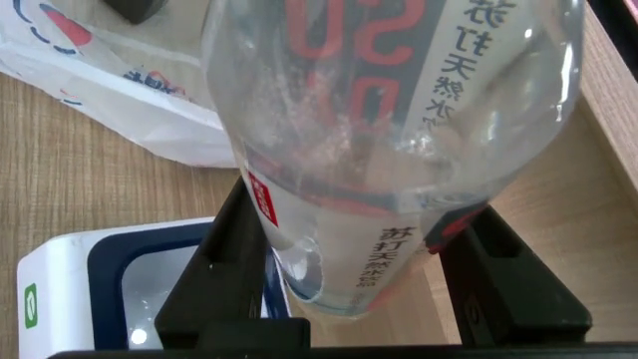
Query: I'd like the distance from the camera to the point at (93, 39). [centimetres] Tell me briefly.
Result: Approximately 22.5cm.
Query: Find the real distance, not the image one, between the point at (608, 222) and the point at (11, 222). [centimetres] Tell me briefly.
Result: 42.4cm or so.
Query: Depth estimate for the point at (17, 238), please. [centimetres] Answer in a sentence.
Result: It's 15.6cm away.
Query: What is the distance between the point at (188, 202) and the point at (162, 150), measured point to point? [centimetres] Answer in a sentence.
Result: It comes to 5.8cm.
